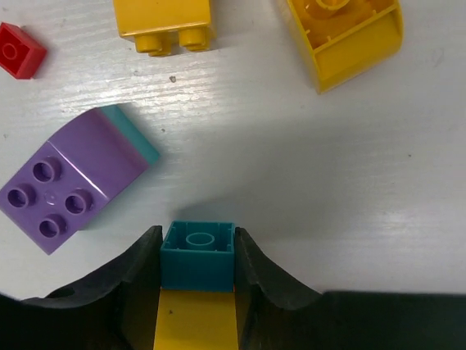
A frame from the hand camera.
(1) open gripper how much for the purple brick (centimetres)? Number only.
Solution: 3.1
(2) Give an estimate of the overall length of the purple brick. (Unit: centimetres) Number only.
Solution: 5.4
